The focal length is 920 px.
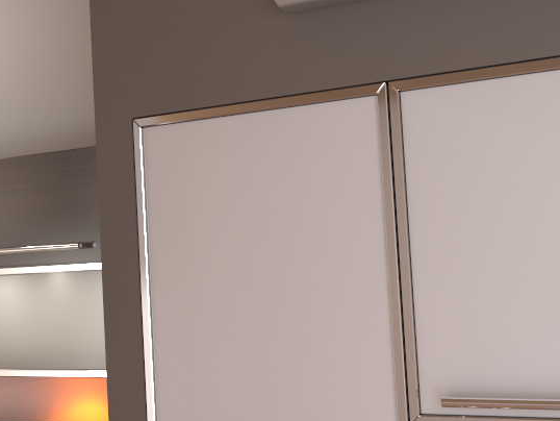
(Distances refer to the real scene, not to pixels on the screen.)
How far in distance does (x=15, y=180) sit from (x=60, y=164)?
0.17 meters

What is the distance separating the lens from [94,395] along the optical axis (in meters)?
2.84

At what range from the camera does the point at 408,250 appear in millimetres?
1675

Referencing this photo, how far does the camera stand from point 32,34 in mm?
2978

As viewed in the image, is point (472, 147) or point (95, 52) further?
point (95, 52)

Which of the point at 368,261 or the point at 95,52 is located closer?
the point at 368,261

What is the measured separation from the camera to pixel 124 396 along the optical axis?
200 centimetres

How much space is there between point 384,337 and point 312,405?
0.21 metres

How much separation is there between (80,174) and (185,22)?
68 centimetres

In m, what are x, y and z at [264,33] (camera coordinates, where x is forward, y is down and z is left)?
(1.83, -0.35, 0.03)

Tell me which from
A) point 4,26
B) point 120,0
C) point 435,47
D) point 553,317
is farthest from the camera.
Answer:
point 4,26

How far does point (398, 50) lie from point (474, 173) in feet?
0.89

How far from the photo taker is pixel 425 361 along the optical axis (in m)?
1.66

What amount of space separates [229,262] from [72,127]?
1199 mm

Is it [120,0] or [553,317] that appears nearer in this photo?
[553,317]

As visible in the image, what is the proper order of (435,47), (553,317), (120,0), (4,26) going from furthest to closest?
(4,26)
(120,0)
(435,47)
(553,317)

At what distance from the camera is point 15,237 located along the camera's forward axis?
8.43 ft

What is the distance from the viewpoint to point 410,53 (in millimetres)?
1671

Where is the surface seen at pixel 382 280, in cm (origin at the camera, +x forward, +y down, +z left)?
(171, 13, -19)

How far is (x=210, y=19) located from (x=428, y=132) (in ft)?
1.76

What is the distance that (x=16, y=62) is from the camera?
3.01 metres

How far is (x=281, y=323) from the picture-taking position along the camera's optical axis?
1.82 m

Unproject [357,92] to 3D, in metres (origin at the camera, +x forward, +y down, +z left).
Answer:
(1.73, -0.22, -0.15)
